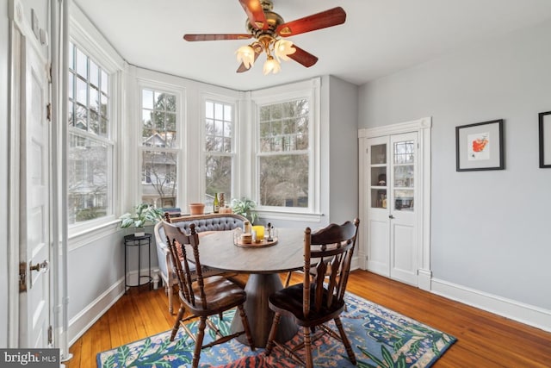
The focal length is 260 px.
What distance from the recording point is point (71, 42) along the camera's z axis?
232 centimetres

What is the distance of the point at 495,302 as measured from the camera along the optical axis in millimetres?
2645

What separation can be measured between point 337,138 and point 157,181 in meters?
2.61

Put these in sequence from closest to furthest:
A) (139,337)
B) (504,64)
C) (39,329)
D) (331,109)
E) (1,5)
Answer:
(1,5) < (39,329) < (139,337) < (504,64) < (331,109)

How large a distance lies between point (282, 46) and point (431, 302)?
303cm

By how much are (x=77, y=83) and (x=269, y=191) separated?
273 centimetres

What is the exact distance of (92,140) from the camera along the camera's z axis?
8.71 ft

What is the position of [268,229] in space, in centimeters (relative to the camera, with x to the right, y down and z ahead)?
(-7, 44, 245)

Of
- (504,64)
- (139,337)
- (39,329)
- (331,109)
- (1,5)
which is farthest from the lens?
(331,109)

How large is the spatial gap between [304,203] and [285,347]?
7.66ft

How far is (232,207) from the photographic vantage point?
4027mm

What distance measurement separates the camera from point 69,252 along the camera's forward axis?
6.97 feet

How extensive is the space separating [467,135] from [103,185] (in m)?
4.12

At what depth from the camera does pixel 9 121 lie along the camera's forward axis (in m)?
1.03

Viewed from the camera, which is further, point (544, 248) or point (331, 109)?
point (331, 109)

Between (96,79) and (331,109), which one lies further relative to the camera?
(331,109)

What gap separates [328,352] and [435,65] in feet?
11.0

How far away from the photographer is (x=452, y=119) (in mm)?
2996

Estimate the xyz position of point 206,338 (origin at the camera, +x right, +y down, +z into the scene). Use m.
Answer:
(-0.59, 1.31, 2.19)

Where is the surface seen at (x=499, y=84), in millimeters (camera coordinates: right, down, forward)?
(2313, -1030, 2650)

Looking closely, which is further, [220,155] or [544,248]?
[220,155]

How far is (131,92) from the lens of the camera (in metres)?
3.28

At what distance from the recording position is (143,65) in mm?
3301
